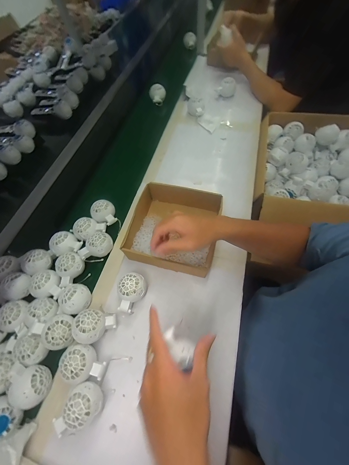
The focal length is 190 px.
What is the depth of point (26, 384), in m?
0.32
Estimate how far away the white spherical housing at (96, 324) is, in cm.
38.6
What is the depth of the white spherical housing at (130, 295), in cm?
41.8
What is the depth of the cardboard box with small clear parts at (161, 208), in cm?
48.1
